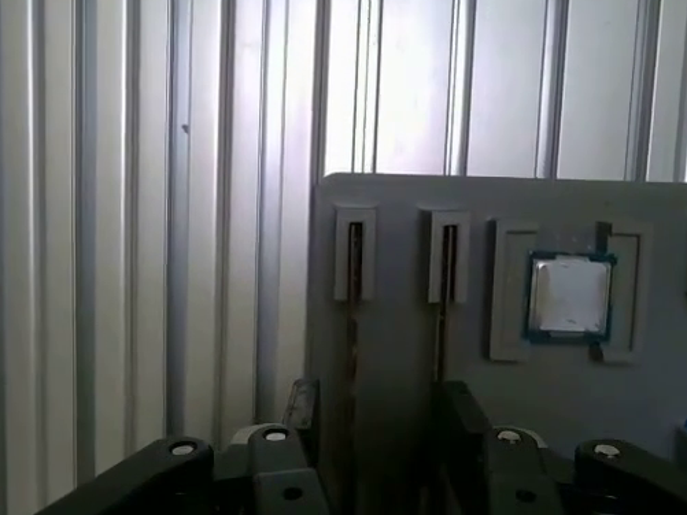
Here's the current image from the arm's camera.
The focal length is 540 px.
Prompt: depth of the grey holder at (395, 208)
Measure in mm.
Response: roughly 223 millimeters

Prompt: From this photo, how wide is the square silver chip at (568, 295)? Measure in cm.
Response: roughly 3.4 centimeters

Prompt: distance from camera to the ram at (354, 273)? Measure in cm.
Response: roughly 21.0 centimeters

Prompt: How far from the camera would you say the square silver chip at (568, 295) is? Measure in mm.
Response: roughly 217 millimeters

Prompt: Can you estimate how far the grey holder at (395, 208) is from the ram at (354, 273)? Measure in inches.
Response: roughly 1.3 inches

